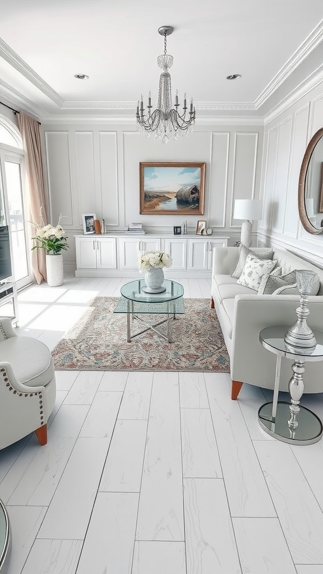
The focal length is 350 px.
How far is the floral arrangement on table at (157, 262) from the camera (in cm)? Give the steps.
Edges: (138, 262), (172, 259)
Real span ≈ 33.7 cm
Span in pixels = √((172 - 138)² + (262 - 259)²) = 34 px
Distance = focal length × real span / span in pixels = 350 × 33.7 / 34 = 346.9 cm
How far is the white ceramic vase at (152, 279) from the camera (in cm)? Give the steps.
Edges: (154, 267), (154, 293)
Real span ≈ 26.0 cm
Span in pixels = 293 - 267 = 26 px
Distance = focal length × real span / span in pixels = 350 × 26.0 / 26 = 350.0 cm
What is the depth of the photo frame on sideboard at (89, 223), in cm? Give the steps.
Edges: (88, 213), (89, 234)
Real span ≈ 35.4 cm
Span in pixels = √((89 - 88)² + (234 - 213)²) = 21 px
Distance = focal length × real span / span in pixels = 350 × 35.4 / 21 = 590.0 cm
